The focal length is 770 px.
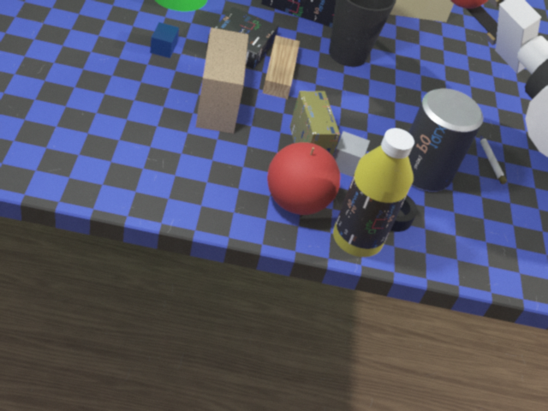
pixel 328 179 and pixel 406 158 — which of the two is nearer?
pixel 406 158

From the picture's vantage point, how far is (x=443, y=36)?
1.202 meters

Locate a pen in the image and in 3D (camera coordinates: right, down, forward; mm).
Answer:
(492, 160), at (287, -59, 1012)

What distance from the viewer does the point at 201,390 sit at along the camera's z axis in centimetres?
149.8

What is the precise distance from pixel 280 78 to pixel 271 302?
75.0 centimetres

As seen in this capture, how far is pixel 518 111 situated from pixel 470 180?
0.605ft

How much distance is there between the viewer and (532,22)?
96.9cm

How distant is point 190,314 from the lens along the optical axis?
1608 mm

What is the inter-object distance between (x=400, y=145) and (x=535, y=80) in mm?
309

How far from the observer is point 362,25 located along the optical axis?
1.040 meters

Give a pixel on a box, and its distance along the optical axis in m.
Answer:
[314,121], 0.914 m

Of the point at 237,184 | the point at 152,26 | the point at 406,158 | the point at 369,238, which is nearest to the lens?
the point at 406,158

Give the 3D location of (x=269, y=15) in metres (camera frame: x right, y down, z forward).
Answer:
(-0.007, -0.283, 1.150)

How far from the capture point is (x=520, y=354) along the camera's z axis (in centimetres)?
169.8

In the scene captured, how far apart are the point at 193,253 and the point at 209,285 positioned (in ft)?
2.692

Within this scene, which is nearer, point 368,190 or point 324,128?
point 368,190

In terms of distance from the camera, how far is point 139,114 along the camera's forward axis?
37.62 inches

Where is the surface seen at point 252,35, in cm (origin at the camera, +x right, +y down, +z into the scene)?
(-3.0, -23.4, 106.4)

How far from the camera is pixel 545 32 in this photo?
126.8cm
